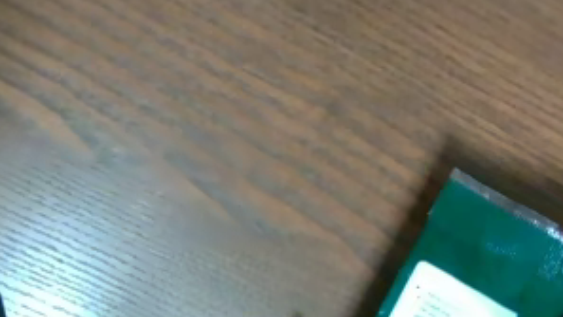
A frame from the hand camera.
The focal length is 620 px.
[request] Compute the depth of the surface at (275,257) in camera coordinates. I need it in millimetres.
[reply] 316 millimetres.
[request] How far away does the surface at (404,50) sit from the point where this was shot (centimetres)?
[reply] 31.0 centimetres from the camera.
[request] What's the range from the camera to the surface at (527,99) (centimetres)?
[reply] About 31.9 centimetres.
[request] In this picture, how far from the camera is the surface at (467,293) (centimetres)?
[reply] The surface at (467,293) sits about 28.7 centimetres away.
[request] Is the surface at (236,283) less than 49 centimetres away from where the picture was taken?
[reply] Yes
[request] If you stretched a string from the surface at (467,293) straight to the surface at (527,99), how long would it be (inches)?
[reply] 4.2 inches or so.
